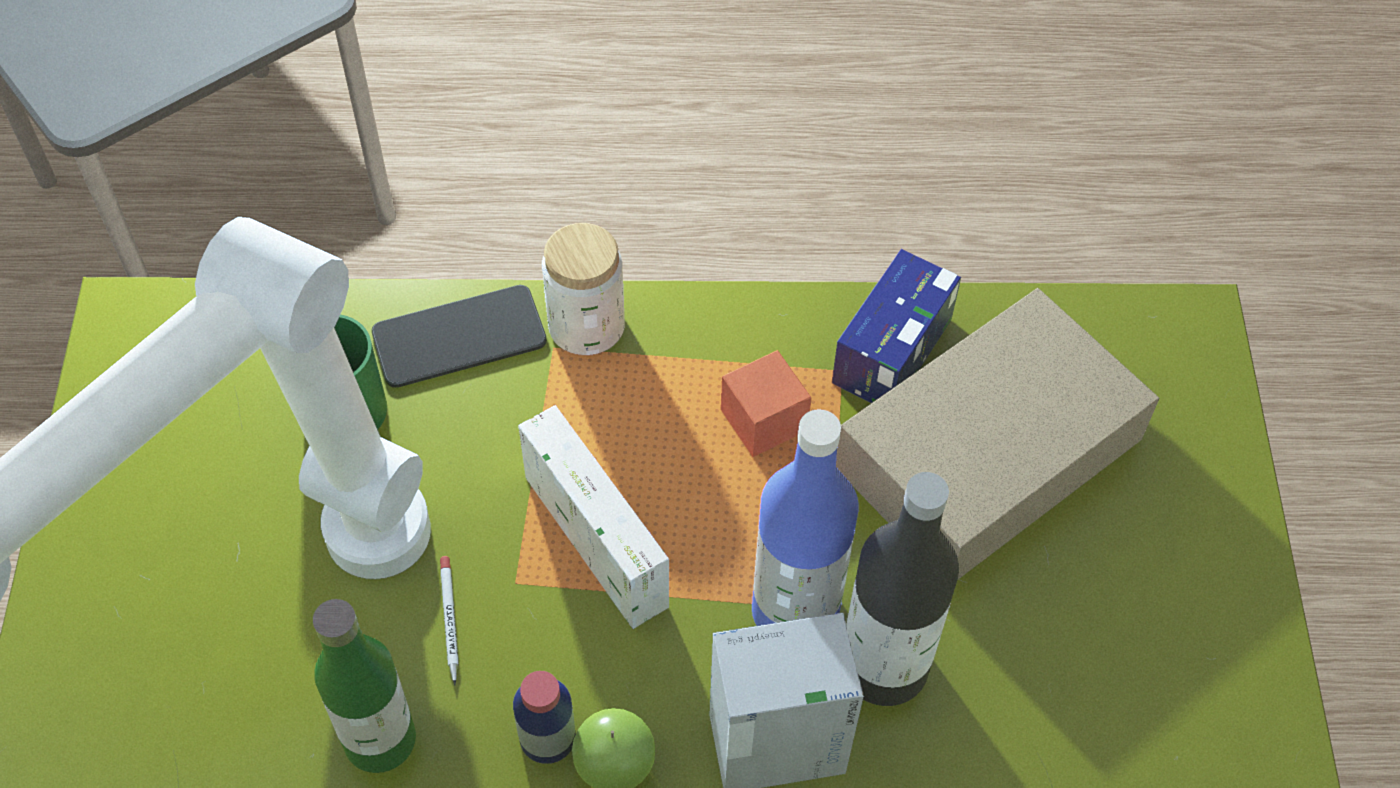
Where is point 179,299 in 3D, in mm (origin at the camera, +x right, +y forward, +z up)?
(-501, 1689, 91)

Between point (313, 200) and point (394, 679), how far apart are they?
151.6cm

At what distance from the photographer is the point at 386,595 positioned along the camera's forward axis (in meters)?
1.52

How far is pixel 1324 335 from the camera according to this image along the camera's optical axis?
260.7 centimetres

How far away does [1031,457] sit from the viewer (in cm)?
152.1

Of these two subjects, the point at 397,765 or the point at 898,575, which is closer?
the point at 898,575

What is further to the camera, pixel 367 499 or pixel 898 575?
pixel 367 499

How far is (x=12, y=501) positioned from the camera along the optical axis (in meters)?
1.15

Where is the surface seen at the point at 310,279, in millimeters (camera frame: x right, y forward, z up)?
(-258, 1163, 76)

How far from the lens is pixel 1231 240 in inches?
106.33

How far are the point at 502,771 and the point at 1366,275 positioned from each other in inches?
69.67

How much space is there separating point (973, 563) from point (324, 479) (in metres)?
0.56

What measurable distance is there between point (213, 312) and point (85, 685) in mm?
468

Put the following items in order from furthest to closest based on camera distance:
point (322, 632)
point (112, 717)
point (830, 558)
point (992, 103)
1. point (992, 103)
2. point (112, 717)
3. point (830, 558)
4. point (322, 632)

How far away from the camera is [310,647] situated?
1.50 metres

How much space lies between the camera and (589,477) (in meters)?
1.48

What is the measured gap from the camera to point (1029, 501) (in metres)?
1.51
